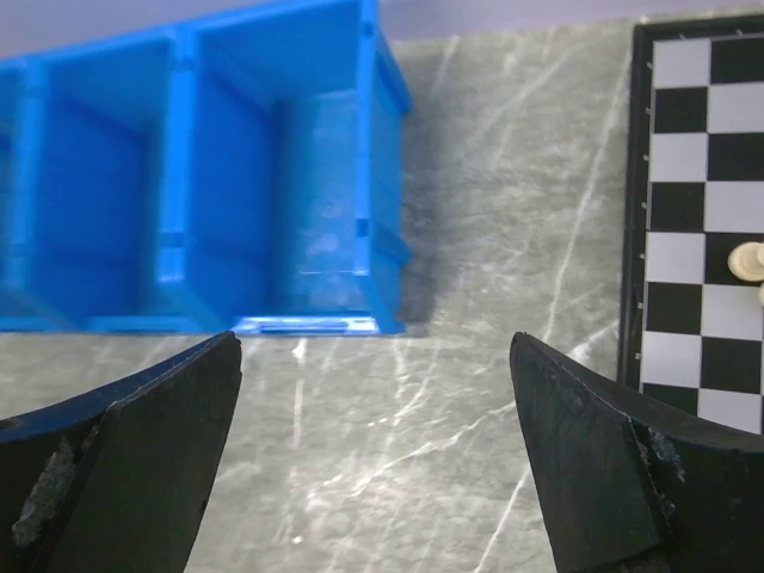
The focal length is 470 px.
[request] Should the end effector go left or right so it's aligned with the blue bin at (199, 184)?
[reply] left
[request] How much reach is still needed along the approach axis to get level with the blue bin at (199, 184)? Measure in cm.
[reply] 19.7 cm
